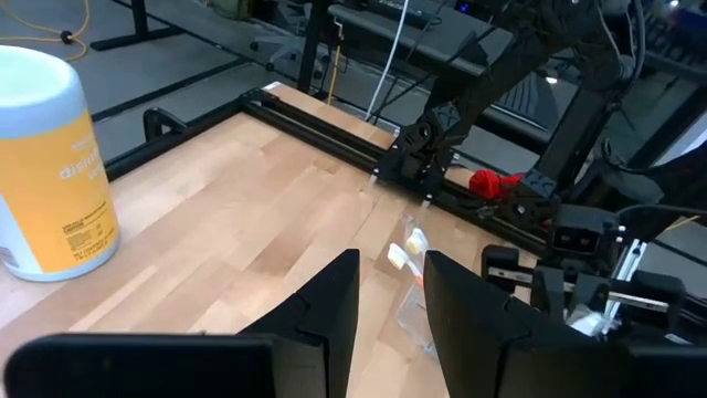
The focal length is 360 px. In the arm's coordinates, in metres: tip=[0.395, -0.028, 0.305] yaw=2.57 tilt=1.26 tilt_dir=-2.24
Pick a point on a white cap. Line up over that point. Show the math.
White cap: at (42, 103)
Spot straight below the gripper: below the picture
Offset right in the picture ≈ -0.238 m
Offset up in the picture ≈ 0.191 m
Picture right, in the arm's axes = (cos(yaw), sin(yaw)) = (cos(2.57), sin(2.57)) = (-0.841, 0.541)
Picture up, in the arm's axes = (-sin(yaw), cos(yaw)) = (-0.541, -0.841)
Move = offset right · picture right + offset up · picture up = -0.238 · (-0.841, 0.541) + 0.191 · (-0.541, -0.841) = (0.097, -0.289) m
Target = tip + move = (0.395, -0.028) + (0.097, -0.289) = (0.492, -0.317) m
Length of the move = √(0.097² + (-0.289)²) = 0.305 m
Already lined up (within 0.02 m)? 0.305 ≥ 0.02, so no
